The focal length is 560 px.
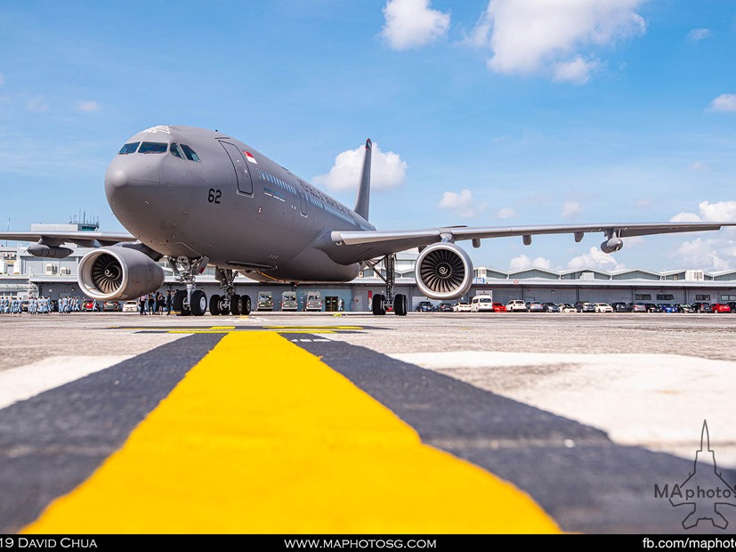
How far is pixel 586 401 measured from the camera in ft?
5.99

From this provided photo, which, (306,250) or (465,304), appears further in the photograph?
(465,304)

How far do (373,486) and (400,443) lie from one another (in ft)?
0.88

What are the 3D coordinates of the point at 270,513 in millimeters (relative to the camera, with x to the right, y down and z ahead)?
(-151, 365, 865)

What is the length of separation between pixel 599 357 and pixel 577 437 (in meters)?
2.31

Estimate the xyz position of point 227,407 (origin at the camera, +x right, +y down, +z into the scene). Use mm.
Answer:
(-427, 398, 1699)

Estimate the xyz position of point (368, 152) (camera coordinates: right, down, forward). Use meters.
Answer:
(0.04, -6.66, 30.41)

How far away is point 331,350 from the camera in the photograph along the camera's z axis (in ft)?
12.6

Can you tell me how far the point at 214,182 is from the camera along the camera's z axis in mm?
11843

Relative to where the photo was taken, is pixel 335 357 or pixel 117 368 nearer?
pixel 117 368

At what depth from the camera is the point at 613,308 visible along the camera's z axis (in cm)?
6069

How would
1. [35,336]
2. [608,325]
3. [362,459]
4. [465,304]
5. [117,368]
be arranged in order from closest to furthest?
1. [362,459]
2. [117,368]
3. [35,336]
4. [608,325]
5. [465,304]

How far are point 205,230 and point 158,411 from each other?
1101 centimetres

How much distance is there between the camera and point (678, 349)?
424cm

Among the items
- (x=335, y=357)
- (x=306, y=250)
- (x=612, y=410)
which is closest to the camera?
(x=612, y=410)

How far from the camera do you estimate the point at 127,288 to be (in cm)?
1258

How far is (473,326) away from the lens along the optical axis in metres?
9.22

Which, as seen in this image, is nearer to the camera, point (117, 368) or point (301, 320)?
point (117, 368)

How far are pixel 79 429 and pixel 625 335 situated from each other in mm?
5954

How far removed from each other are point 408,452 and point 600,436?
467mm

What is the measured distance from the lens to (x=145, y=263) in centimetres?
1325

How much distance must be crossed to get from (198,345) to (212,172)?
8.31 metres

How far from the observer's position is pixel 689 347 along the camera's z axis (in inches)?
175
